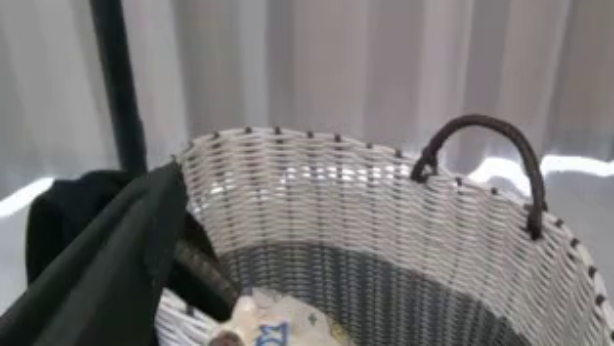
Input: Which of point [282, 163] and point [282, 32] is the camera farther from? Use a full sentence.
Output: When point [282, 163] and point [282, 32] are compared by camera distance, the farther is point [282, 32].
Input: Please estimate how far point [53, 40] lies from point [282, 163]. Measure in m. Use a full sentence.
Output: A string stretched from point [53, 40] to point [282, 163] would measure 0.75 m.
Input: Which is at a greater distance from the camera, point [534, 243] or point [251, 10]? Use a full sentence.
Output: Of point [534, 243] and point [251, 10], the one with the larger depth is point [251, 10].
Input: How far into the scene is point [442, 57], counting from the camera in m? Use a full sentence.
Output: The depth of point [442, 57] is 1.32 m.
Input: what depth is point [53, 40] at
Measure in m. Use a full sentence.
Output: Point [53, 40] has a depth from the camera of 1.27 m.
